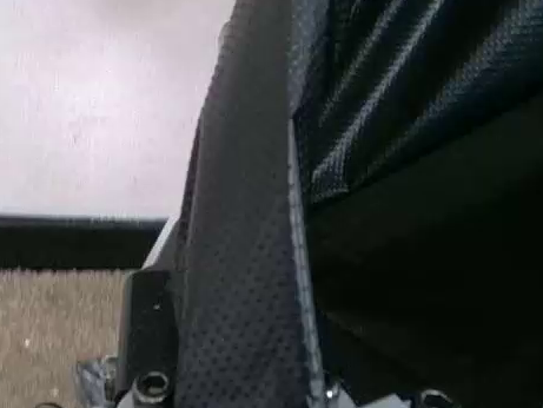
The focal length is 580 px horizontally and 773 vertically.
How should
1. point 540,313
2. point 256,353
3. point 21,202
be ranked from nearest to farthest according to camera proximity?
point 256,353 → point 540,313 → point 21,202

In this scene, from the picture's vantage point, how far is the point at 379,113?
167mm

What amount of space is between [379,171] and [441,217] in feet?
0.080

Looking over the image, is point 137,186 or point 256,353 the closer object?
point 256,353

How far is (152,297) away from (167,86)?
1.340 feet

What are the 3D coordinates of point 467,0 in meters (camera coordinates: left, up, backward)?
(-0.052, 0.041, -0.168)

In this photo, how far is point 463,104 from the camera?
0.566 ft

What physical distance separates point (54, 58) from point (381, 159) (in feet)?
1.244

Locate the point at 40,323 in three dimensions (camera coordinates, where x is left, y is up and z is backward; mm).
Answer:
(231, -91, -545)

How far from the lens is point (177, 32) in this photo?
19.66 inches

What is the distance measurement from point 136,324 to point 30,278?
1.639 ft

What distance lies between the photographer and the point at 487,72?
0.170 metres

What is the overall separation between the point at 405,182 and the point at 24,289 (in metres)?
0.485

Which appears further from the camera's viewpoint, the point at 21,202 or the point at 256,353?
the point at 21,202

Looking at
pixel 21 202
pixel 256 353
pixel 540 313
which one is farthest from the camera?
pixel 21 202

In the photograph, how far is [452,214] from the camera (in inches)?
7.34

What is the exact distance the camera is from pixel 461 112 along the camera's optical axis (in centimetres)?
17.3

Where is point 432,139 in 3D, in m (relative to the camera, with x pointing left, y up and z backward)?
(-0.045, 0.014, -0.176)

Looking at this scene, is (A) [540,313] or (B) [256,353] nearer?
(B) [256,353]

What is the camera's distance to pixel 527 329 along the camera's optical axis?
21.8 centimetres

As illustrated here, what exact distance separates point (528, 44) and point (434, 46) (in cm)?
2.4

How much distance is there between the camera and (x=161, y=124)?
0.544 metres

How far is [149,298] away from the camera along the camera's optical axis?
13.3 centimetres
